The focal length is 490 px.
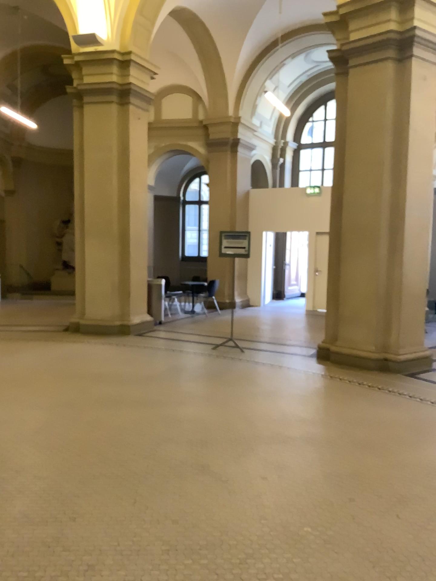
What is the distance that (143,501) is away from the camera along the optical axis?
9.78 feet

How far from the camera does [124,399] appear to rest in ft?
15.8

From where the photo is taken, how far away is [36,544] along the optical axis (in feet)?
8.34

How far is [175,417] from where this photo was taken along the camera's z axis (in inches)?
173

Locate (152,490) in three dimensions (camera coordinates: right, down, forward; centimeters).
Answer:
(-41, 132, 312)

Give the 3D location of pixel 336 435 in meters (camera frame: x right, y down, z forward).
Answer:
(0.99, 1.27, 4.08)

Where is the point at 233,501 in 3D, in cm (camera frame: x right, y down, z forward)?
(10, 134, 301)

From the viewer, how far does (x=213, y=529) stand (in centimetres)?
272

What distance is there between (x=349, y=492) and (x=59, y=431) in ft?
7.64

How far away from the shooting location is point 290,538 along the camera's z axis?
2650 millimetres

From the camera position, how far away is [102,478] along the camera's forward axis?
128 inches

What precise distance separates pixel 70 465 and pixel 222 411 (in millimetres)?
1596

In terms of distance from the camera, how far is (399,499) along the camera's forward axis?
10.1 ft

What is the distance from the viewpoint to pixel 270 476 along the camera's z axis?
334cm
